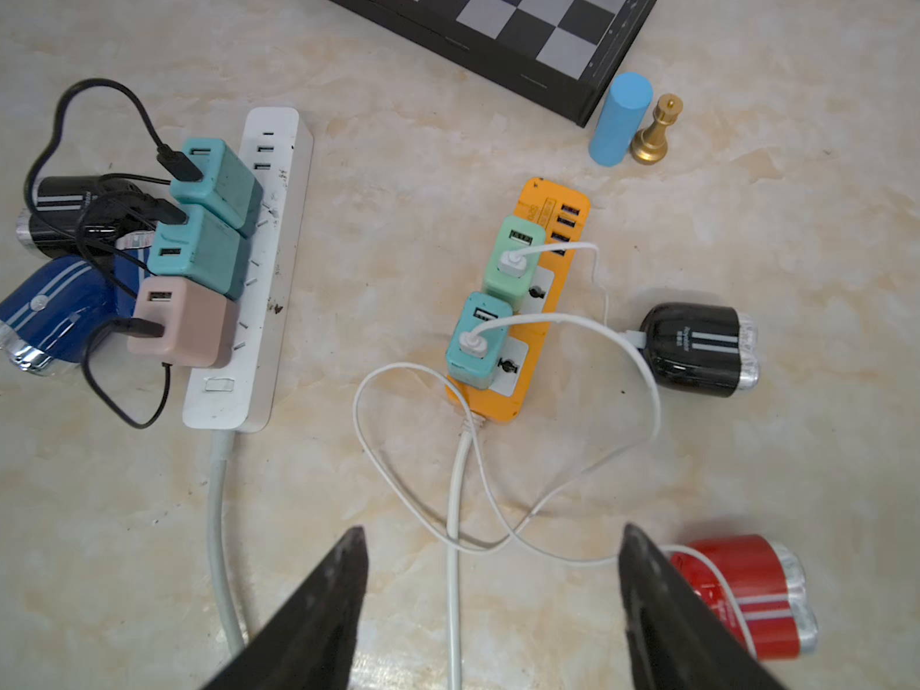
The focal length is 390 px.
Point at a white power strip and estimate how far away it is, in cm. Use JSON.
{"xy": [230, 394], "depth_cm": 24.1}
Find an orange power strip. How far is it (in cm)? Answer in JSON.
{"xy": [551, 206], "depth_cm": 27.8}
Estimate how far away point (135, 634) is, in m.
0.228
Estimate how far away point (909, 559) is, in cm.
24.7
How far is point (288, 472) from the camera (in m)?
0.254
